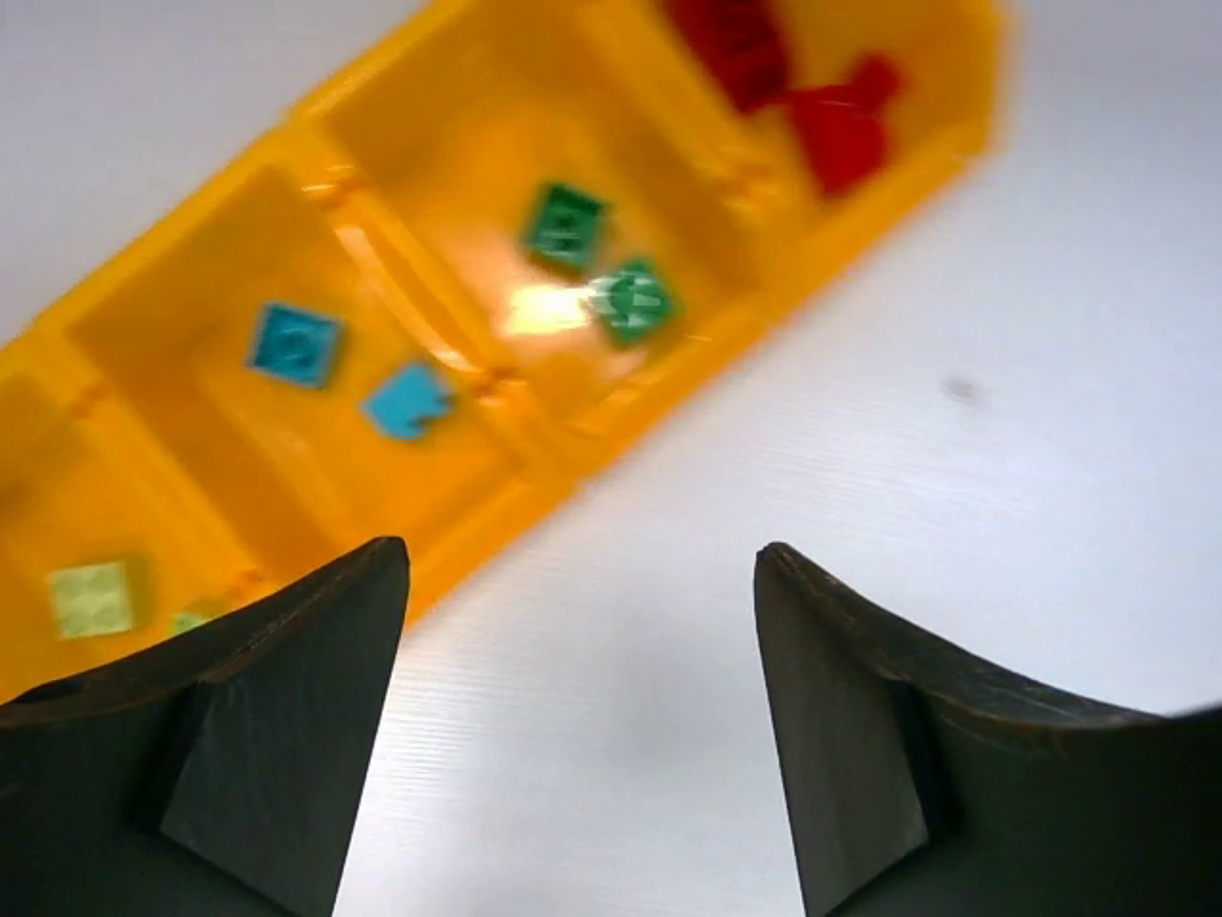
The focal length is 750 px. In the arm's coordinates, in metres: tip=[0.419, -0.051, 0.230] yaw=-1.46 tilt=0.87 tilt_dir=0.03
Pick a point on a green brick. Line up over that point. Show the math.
Green brick: at (90, 597)
Going straight down, the gripper lands at: (554, 504)
Error right in the picture: about -0.206 m
Error up in the picture: about -0.042 m
Picture right, in the arm's axes = (cos(yaw), sin(yaw)) = (cos(-1.46), sin(-1.46)) = (0.111, -0.994)
Picture up, in the arm's axes = (-sin(yaw), cos(yaw)) = (0.994, 0.111)
Move = error right * picture right + error up * picture up = -0.206 * (0.111, -0.994) + (-0.042) * (0.994, 0.111) = (-0.065, 0.200) m
Target = tip + move = (0.419, -0.051) + (-0.065, 0.200) = (0.354, 0.149) m
Length of the move = sqrt((-0.065)^2 + 0.200^2) = 0.210 m
Lined up before moving (within 0.02 m)? 0.210 >= 0.02, so no
